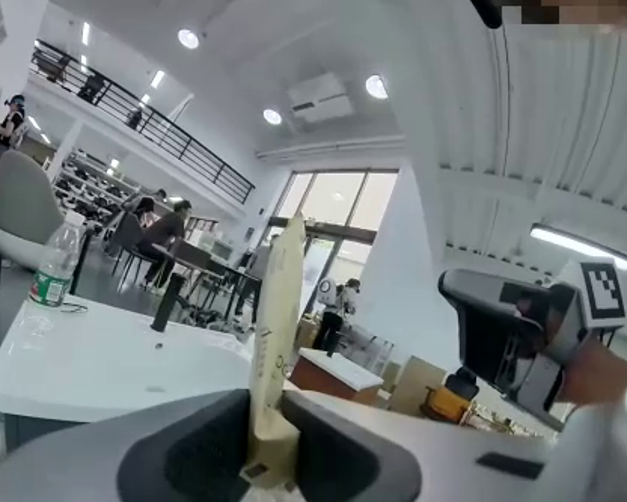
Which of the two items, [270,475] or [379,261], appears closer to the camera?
[270,475]

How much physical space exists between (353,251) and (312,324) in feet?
6.477

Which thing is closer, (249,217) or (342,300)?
(342,300)

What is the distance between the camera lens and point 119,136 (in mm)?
3655

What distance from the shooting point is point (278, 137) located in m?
6.493

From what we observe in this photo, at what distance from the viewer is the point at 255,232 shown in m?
6.340

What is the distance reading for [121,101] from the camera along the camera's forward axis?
3.669 metres

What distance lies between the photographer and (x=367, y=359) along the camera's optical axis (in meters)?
3.342

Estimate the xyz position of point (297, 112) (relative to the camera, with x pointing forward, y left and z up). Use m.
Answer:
(5.363, 0.276, 3.467)

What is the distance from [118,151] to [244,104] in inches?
132.63

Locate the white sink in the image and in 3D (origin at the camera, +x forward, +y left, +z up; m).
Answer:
(104, 362), at (0.246, 0.338, -0.179)

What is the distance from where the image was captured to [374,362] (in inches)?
129.00

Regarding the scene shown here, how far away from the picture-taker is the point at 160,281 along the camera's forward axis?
2320 millimetres

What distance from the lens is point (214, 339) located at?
2.158 feet

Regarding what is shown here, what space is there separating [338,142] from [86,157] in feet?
19.142

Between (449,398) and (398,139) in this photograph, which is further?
(398,139)

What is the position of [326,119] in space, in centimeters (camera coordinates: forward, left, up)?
(552.6, -41.4, 330.0)

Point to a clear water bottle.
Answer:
[55, 272]

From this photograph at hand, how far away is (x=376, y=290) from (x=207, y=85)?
606.5cm
